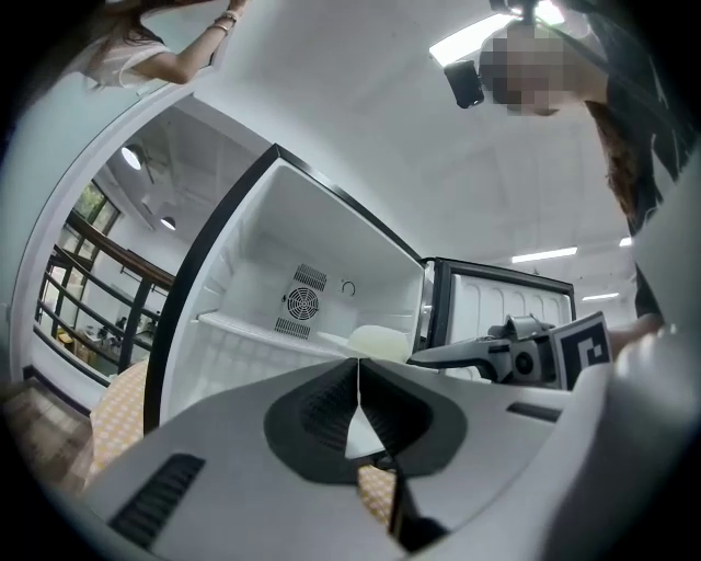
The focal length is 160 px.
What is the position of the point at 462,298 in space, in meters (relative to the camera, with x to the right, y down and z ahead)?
(0.235, 0.040, 0.316)

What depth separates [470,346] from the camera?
0.140 m

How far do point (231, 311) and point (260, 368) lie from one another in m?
0.146

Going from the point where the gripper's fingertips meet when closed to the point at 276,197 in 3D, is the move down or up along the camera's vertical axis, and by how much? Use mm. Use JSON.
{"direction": "up", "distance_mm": 201}

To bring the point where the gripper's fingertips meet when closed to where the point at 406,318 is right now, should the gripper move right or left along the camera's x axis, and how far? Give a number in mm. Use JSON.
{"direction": "right", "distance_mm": 115}

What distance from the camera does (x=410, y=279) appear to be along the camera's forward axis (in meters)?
0.398

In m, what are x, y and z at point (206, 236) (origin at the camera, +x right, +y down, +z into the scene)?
(-0.160, -0.048, 0.143)

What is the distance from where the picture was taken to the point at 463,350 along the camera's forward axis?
140 mm

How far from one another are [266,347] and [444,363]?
14.26 inches

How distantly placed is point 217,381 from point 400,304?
45.6cm

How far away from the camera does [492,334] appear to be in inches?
6.21

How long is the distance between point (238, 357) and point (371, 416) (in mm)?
347

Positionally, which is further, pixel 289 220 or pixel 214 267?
pixel 289 220

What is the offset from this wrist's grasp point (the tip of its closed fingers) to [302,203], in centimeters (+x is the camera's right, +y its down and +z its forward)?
(-9.7, -19.0, 16.1)

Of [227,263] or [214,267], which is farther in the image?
[227,263]

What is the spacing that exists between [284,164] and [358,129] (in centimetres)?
185.8

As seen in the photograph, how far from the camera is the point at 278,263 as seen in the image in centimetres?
38.6

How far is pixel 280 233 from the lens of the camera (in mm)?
372

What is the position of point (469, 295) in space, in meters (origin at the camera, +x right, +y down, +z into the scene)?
(0.255, 0.034, 0.319)

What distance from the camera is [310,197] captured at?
0.259m

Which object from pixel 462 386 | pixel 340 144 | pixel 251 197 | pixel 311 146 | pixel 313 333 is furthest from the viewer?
pixel 340 144

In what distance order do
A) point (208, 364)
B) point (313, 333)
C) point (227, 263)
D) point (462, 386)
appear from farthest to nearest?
point (313, 333) > point (208, 364) > point (227, 263) > point (462, 386)

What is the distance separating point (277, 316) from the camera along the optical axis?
0.367 meters

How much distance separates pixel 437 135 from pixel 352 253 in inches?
78.86

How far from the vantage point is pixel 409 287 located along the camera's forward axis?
15.38 inches

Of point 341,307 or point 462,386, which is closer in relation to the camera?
point 462,386

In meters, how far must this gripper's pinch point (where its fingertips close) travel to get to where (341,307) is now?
0.370
